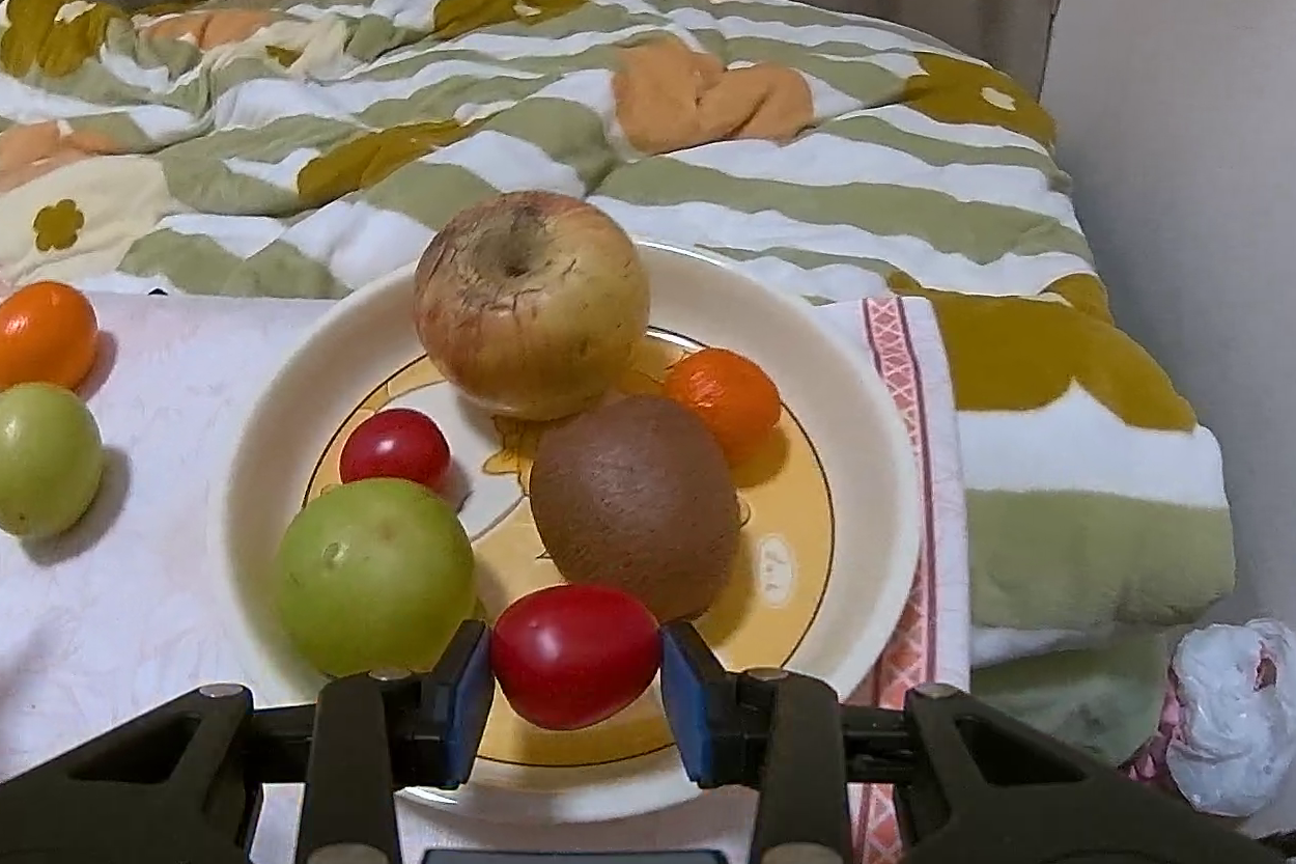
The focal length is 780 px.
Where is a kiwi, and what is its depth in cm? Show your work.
Location: (632, 485)
Endpoints: (544, 545), (732, 482)
Span in pixels = sqrt((732 - 544)^2 + (545 - 482)^2) = 198 px
Actual span: about 5.0 cm
Distance from the camera = focal length * actual span / span in pixels = 780 * 5.0 / 198 = 19.7 cm
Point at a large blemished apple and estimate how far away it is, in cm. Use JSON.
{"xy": [529, 307], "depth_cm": 21.0}
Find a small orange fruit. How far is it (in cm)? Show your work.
Location: (725, 387)
Endpoints: (688, 356), (766, 438)
Span in pixels = sqrt((766 - 688)^2 + (438 - 356)^2) = 113 px
Actual span: about 3.3 cm
Distance from the camera = focal length * actual span / span in pixels = 780 * 3.3 / 113 = 22.8 cm
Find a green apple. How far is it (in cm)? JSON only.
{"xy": [373, 569], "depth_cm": 17.3}
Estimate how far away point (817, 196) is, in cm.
65.3
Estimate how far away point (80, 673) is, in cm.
20.6
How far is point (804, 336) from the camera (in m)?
0.24
